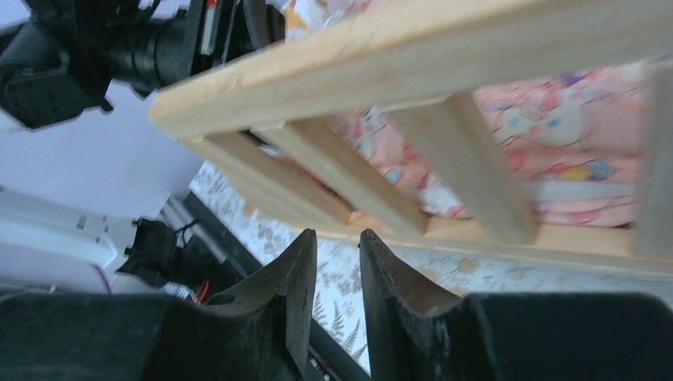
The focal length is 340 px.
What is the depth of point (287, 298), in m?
0.077
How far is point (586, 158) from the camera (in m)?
0.187
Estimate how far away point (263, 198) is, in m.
0.296
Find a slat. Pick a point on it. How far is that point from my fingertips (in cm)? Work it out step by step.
Where the fingertips would meet: at (337, 236), depth ≈ 14.9 cm
Slat: at (444, 128), depth ≈ 12.6 cm
Forward = object depth - fingertip depth = 12.6 - 14.9 = -2.3 cm
Right of the fingertips ≈ 3.9 cm
Down from the fingertips ≈ -4.2 cm
Total distance = √(forward² + right² + down²) = √((-2.3)² + 3.9² + (-4.2)²) = 6.2 cm
